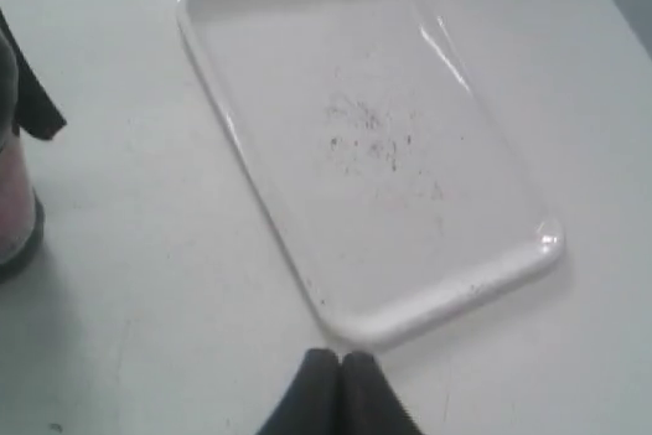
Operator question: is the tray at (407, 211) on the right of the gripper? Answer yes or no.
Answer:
Yes
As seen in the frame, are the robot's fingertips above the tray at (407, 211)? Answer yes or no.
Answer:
No
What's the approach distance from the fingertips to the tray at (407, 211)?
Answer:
10.6 in
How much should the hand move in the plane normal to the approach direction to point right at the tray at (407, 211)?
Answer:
Right 1.8 in, down 1.9 in
